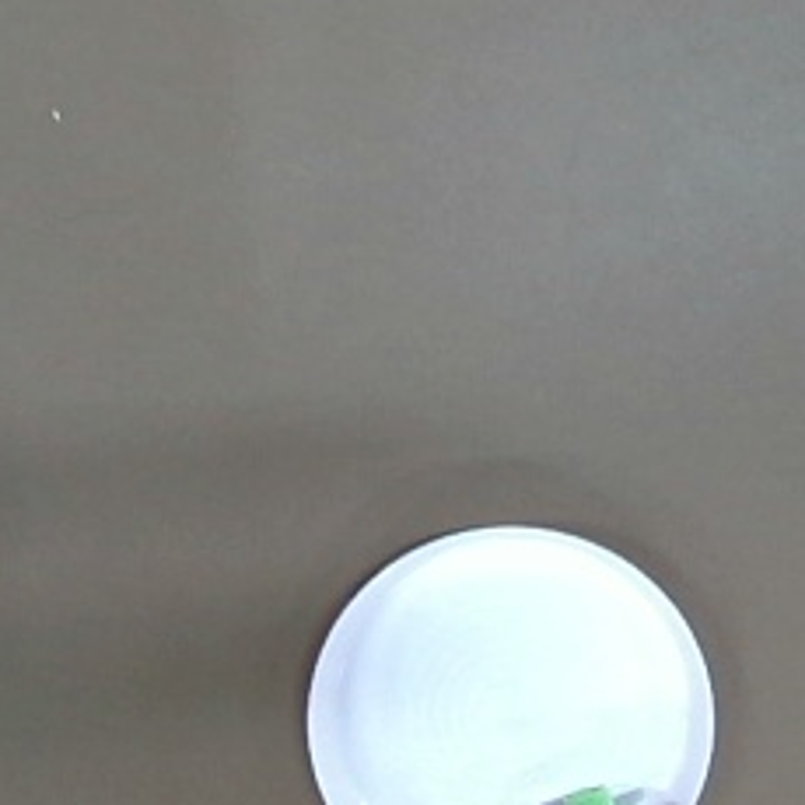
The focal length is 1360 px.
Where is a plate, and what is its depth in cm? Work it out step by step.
Position in the image: (512, 666)
Edges: (309, 721), (712, 721)
Size in the image = 712 − 309 = 403 px
Physical size ≈ 18.4 cm
Distance = focal length × physical size ÷ size in the image = 1360 × 18.4 ÷ 403 = 62.1 cm
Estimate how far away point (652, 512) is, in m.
0.619
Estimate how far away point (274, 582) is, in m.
0.625
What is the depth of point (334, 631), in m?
0.610
